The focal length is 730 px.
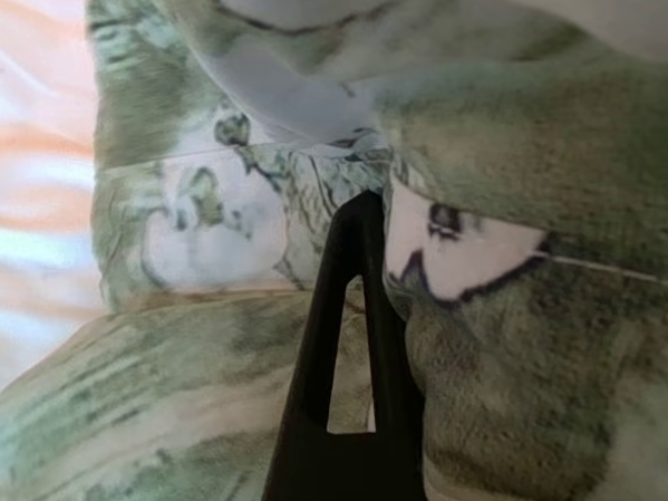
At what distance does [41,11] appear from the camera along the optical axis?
345mm

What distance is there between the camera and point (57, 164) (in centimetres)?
29.8

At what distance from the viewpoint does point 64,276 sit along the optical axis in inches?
10.70

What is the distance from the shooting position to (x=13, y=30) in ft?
1.09

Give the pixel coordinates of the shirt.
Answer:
(633, 175)
